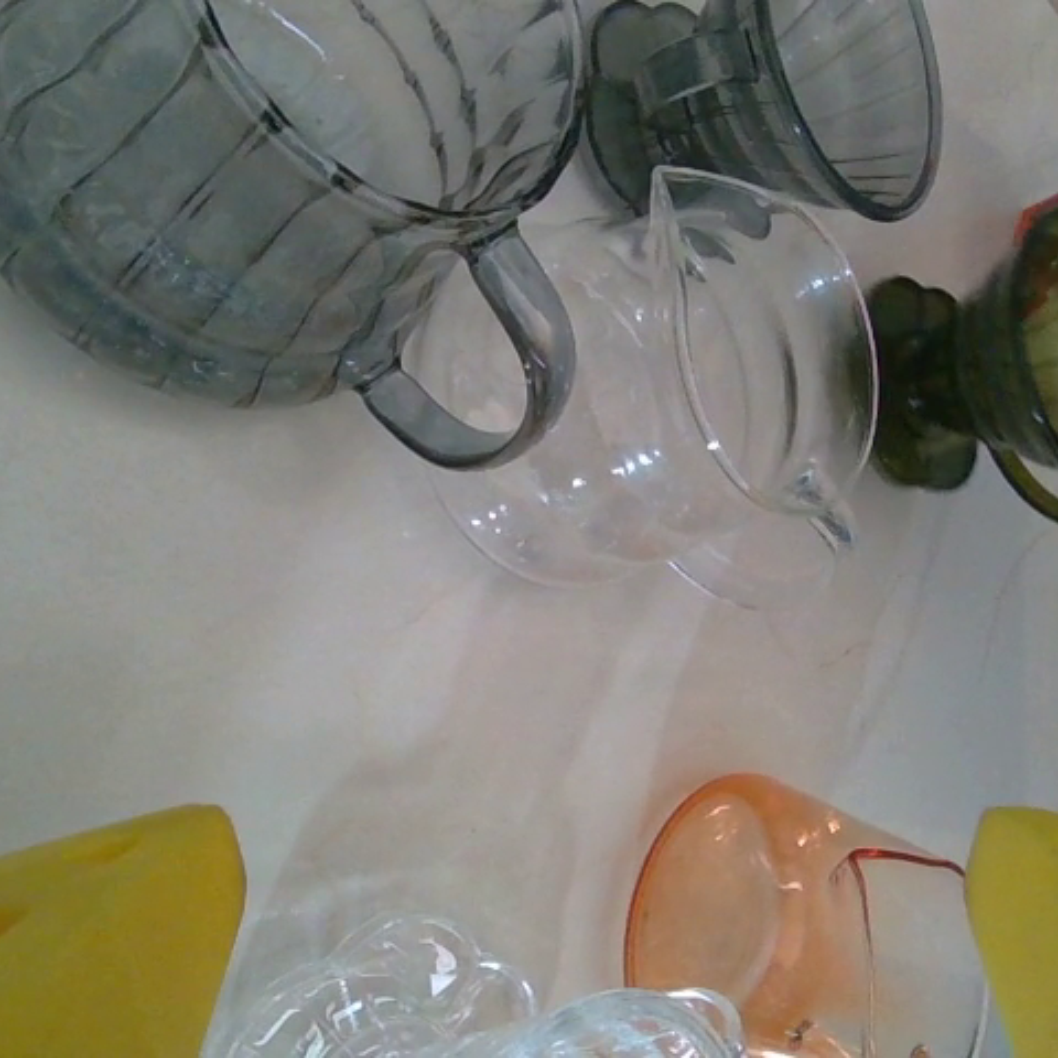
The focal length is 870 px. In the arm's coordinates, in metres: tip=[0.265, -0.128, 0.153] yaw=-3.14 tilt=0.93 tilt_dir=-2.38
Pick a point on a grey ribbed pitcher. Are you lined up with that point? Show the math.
Grey ribbed pitcher: pixel (234, 192)
Going straight down, the gripper lands at: (173, 747)
Offset right in the image ≈ -0.021 m, ignoring height (the point only appears right of the landing spot because of the viewpoint)
Offset up in the image ≈ 0.093 m
Image right, in the arm's axes = (cos(yaw), sin(yaw)) = (cos(-3.14), sin(-3.14)) = (-1.000, -0.002)
Image up, in the arm's axes = (-sin(yaw), cos(yaw)) = (0.002, -1.000)
Move = offset right × image right + offset up × image up = -0.021 × (-1.000, -0.002) + 0.093 × (0.002, -1.000) = (0.021, -0.093) m
New position = tip + move = (0.265, -0.128) + (0.021, -0.093) = (0.286, -0.221) m
Distance to move = √(0.021² + (-0.093)²) = 0.095 m
Lined up (within 0.02 m)? 0.095 ≥ 0.02, so no
